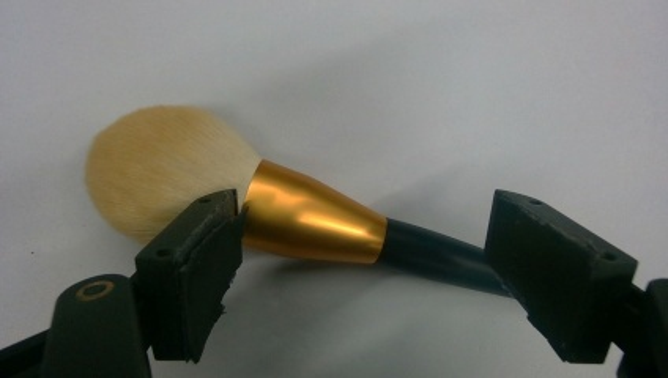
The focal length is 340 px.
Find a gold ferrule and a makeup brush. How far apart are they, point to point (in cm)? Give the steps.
Gold ferrule: pixel (308, 224), depth ≈ 9.9 cm
Makeup brush: pixel (167, 156), depth ≈ 10.8 cm
Offset across the image ≈ 5.0 cm
Depth offset = 10.8 - 9.9 = 0.9 cm
Distance = sqrt(offset across the image^2 + depth offset^2) = sqrt(5.0^2 + 0.9^2) = 5.1 cm
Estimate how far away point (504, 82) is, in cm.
15.3
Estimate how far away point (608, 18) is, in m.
0.165
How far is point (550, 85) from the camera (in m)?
0.155
